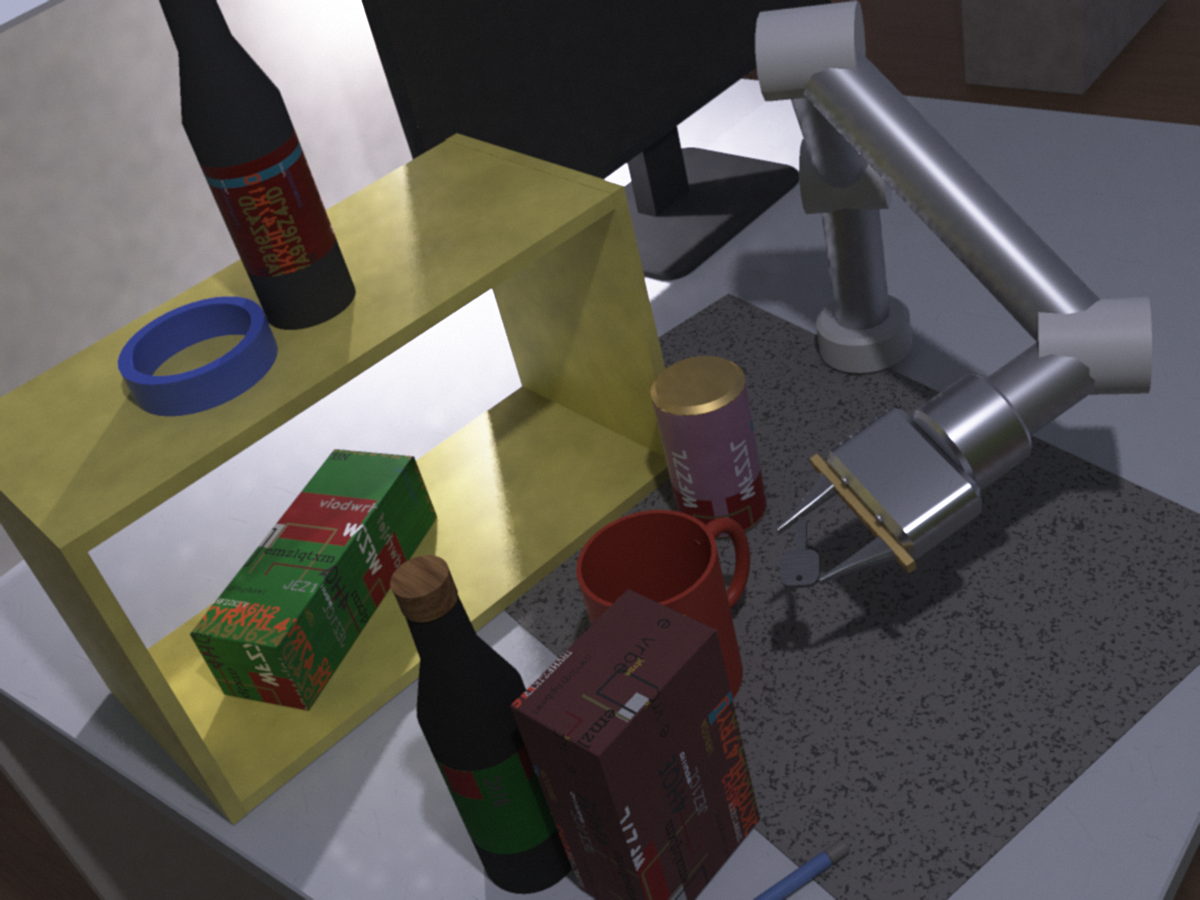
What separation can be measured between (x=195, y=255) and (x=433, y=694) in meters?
0.656

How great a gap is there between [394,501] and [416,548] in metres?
0.051

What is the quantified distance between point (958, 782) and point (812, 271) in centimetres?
58.0

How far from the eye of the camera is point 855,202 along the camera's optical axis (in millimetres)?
1009

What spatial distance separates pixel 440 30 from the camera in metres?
1.076

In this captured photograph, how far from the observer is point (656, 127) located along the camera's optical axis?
4.278 feet

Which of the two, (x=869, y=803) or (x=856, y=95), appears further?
(x=856, y=95)

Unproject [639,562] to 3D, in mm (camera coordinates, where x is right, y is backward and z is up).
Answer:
(26, -877, -73)

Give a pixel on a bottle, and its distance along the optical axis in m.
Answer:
(478, 733), 0.700 m

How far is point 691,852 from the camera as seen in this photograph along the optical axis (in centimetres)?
73.8

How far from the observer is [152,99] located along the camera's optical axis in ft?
3.735

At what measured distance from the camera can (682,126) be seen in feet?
5.022

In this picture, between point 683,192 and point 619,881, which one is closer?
point 619,881

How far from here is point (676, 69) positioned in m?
1.301

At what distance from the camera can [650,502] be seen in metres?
1.031

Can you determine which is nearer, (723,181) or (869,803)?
(869,803)

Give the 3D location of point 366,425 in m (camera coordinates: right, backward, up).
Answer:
(-0.207, -1.198, 0.022)

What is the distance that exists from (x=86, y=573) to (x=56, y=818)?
0.615m
